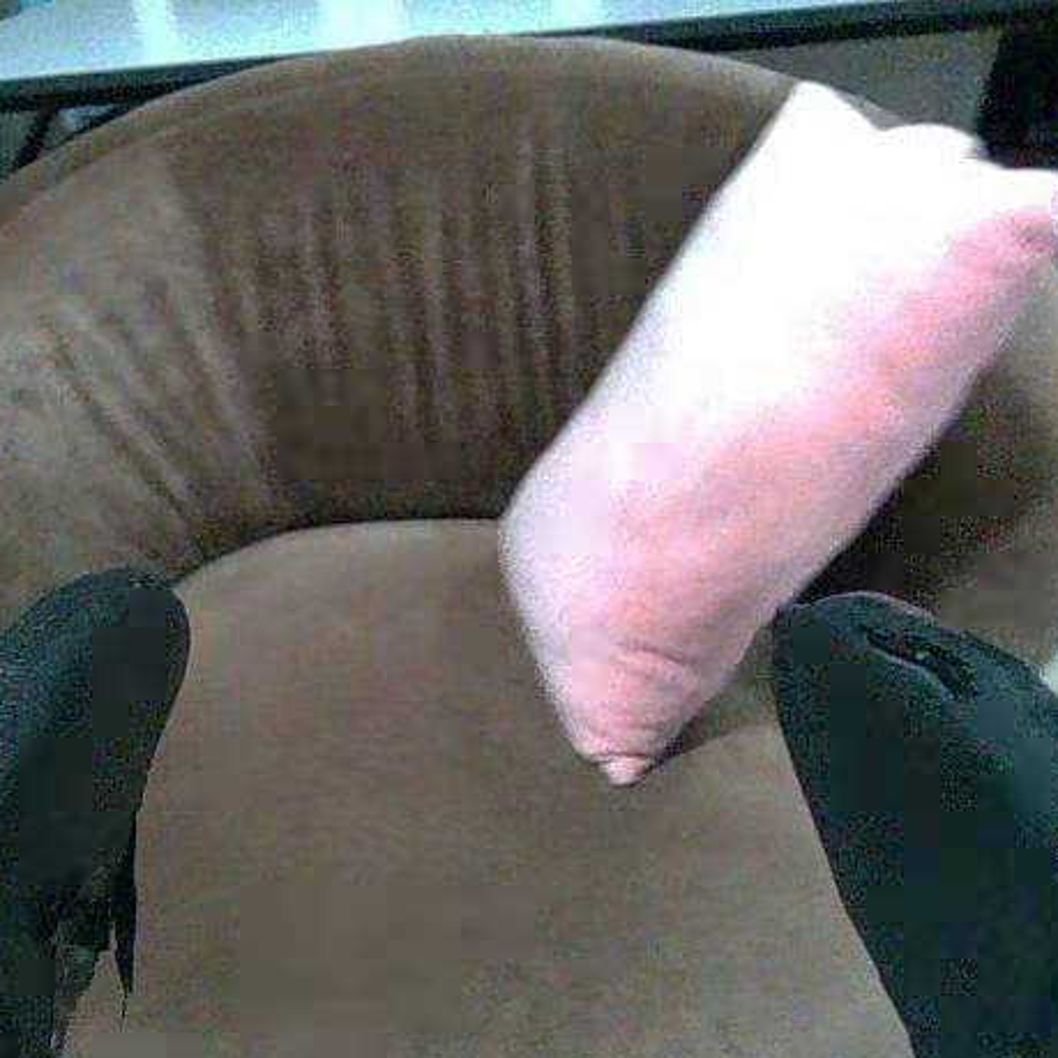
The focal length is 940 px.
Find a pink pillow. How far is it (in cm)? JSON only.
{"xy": [777, 439], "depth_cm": 48.4}
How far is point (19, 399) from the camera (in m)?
0.69
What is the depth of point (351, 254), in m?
0.77
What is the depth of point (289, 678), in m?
0.69
